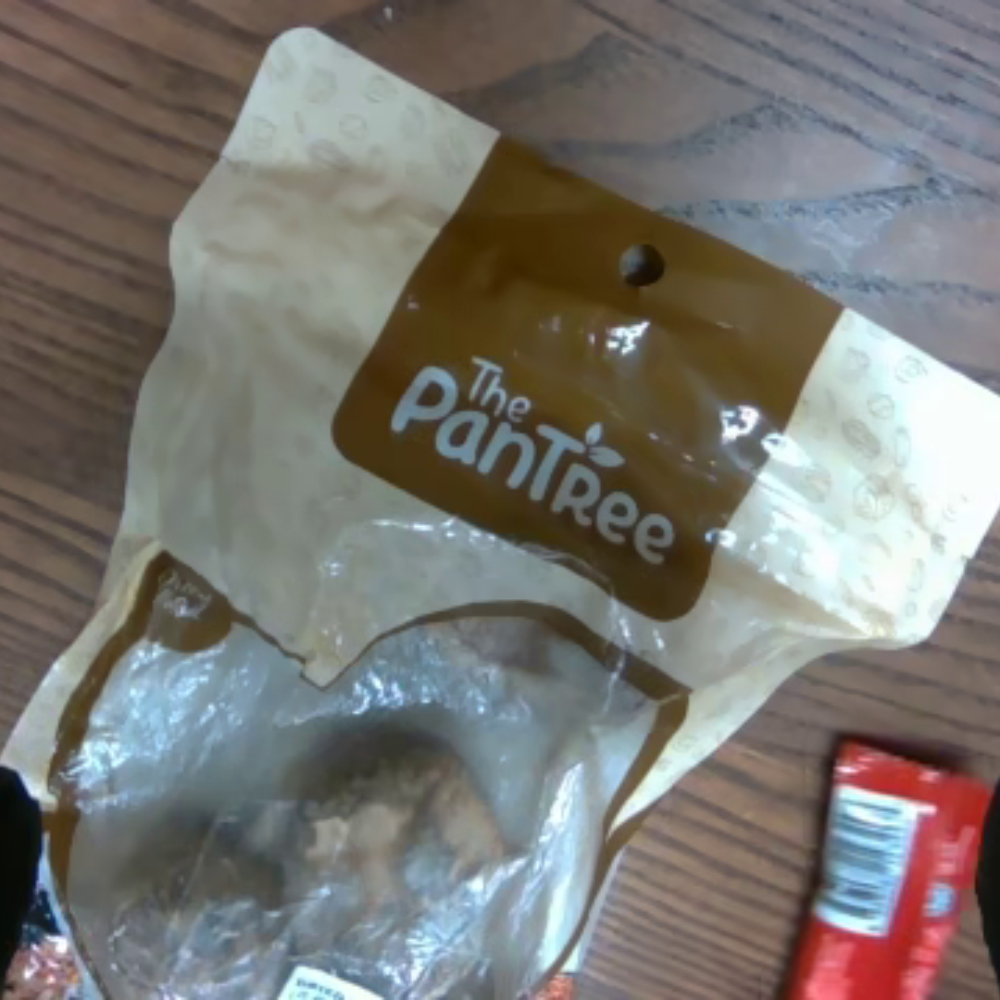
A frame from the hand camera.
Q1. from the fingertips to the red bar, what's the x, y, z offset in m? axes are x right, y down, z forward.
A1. (0.084, 0.045, 0.099)

